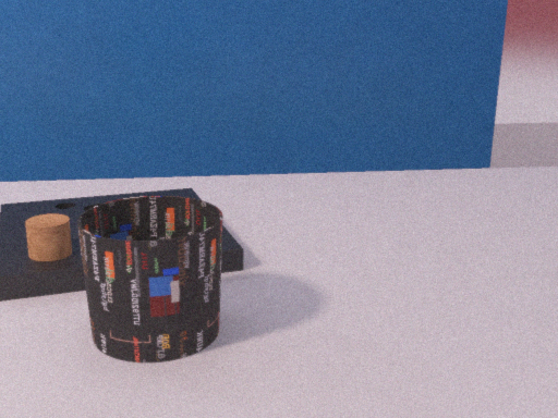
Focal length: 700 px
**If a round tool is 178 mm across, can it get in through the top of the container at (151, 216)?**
no

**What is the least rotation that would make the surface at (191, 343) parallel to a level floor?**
87 deg

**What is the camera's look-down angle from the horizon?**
18 deg

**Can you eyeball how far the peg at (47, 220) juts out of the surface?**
27 mm

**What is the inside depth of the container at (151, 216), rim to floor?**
77 mm

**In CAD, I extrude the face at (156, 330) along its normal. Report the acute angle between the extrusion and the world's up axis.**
87 deg

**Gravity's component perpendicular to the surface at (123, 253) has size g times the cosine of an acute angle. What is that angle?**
88 deg

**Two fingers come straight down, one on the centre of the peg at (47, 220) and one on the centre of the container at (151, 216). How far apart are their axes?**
128 mm

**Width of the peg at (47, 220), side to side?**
31 mm

